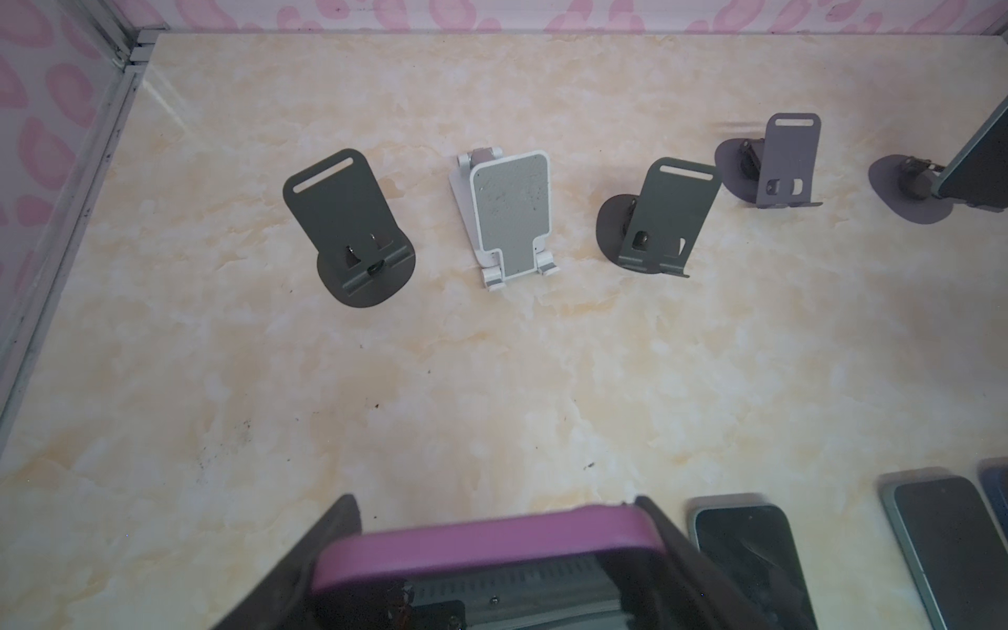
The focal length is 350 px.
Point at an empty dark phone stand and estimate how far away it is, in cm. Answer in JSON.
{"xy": [349, 229], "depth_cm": 25.2}
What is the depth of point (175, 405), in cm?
27.0
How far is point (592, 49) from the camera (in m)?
0.44
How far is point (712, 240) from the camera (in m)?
0.35
